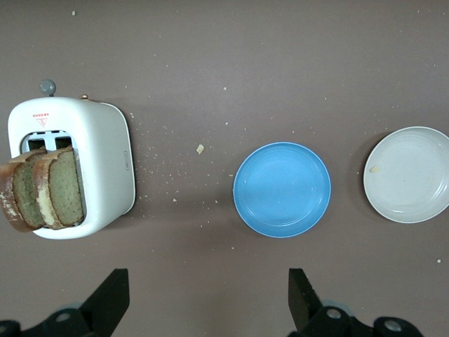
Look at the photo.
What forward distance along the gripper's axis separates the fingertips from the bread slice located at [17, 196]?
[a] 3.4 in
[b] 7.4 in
b
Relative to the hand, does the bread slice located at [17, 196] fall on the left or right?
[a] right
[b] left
b
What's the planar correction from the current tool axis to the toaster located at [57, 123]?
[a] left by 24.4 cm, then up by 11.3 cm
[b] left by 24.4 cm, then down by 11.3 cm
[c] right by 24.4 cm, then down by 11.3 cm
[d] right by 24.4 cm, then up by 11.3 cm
a
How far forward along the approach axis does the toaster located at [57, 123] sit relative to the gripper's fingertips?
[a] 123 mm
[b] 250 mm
b
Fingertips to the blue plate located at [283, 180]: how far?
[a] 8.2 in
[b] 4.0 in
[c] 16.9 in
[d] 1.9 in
c
